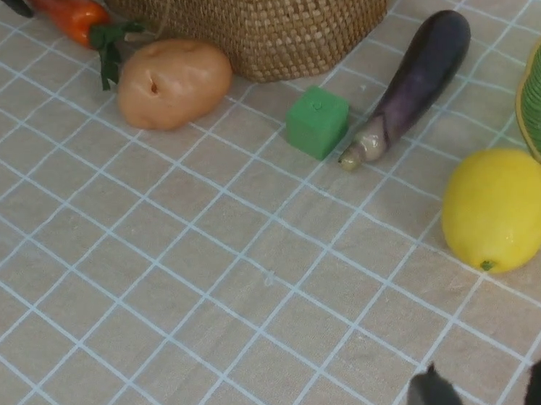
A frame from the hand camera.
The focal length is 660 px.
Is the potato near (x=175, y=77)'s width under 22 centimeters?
Yes.
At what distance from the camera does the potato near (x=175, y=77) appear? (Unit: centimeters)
50.6 centimeters.
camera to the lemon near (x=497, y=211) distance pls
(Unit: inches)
15.8 inches.
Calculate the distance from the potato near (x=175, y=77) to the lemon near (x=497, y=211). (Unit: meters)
0.256 meters.
